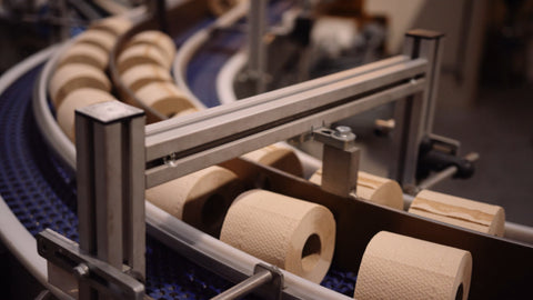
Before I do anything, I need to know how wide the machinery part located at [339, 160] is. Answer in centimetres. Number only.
5.0
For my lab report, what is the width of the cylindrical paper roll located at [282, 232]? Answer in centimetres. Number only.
8.9
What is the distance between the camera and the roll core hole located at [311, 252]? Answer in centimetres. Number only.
114.0
